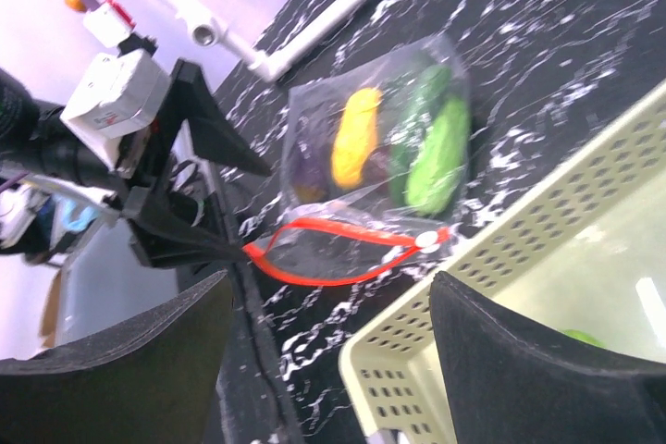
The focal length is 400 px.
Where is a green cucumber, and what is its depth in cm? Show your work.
Location: (434, 175)
Opposite edges: (417, 212), (466, 108)
Size in pixels = sqrt((466 - 417)**2 + (212 - 108)**2) = 115 px
Actual size ~ 10.9 cm
Distance from the camera = focal length * actual size / size in pixels = 400 * 10.9 / 115 = 37.9 cm
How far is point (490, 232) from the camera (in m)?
0.26
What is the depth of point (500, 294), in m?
0.32
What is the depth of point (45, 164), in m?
0.28
